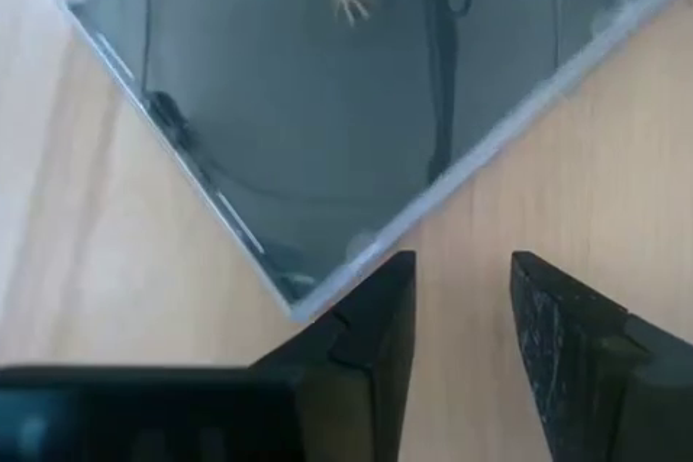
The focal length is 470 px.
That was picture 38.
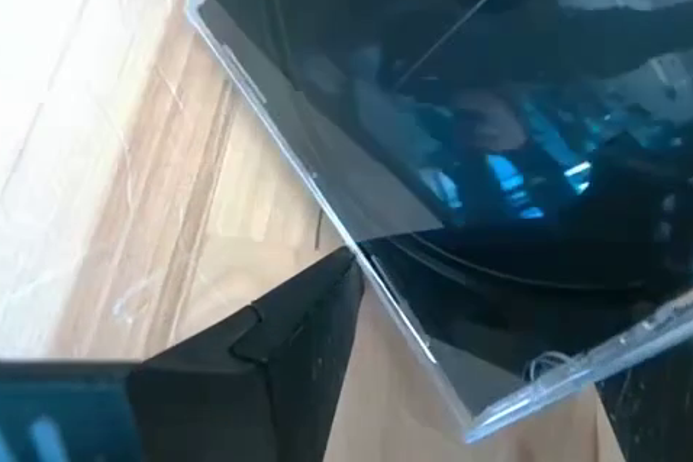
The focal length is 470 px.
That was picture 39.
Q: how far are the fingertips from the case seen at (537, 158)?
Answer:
about 0.037 m
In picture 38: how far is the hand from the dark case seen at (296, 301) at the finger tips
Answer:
about 0.045 m
